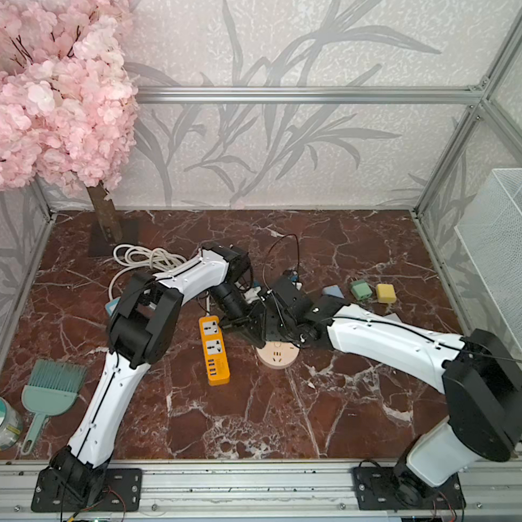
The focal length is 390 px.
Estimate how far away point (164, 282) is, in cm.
64.1
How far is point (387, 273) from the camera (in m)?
1.084
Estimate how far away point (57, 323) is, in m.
0.988
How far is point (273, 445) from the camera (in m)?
0.806
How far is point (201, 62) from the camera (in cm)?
92.6
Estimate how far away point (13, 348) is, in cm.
94.1
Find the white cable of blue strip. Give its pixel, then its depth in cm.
(132, 256), 109.8 cm
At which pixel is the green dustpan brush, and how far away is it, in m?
(53, 388), 0.875 m
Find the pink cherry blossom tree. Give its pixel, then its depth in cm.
(51, 102), 59.0 cm
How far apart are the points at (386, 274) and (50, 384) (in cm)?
89.1
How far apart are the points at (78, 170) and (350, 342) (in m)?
0.652
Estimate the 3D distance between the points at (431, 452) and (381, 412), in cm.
27.1
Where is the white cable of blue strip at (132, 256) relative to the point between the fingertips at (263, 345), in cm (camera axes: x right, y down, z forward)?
-34.4, -19.7, 19.5
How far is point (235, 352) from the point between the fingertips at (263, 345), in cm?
7.5
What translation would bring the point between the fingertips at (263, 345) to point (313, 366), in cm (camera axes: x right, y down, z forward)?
11.7, 5.0, 1.2
